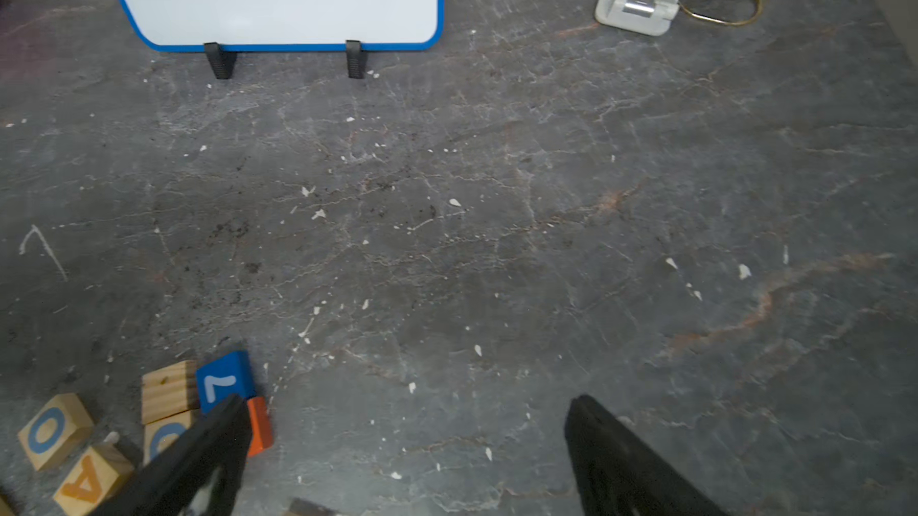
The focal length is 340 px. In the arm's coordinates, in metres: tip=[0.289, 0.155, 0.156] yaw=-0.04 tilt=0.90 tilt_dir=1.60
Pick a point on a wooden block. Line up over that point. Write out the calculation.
Wooden block: pixel (100, 473)
Spot straight below the gripper: (432, 394)
Offset right in the picture ≈ -0.207 m
Offset up in the picture ≈ -0.045 m
Picture right, in the arm's axes = (cos(yaw), sin(yaw)) = (cos(-0.04), sin(-0.04)) = (0.999, -0.040)
Picture up, in the arm's axes = (-sin(yaw), cos(yaw)) = (0.040, 0.999)
Move = offset right × picture right + offset up × picture up = -0.207 × (0.999, -0.040) + (-0.045) × (0.040, 0.999) = (-0.209, -0.037) m
Goal = tip + move = (0.289, 0.155) + (-0.209, -0.037) = (0.080, 0.118) m
Distance to move = √((-0.209)² + (-0.037)²) = 0.212 m
Lined up already (within 0.02 m)? 0.212 ≥ 0.02, so no
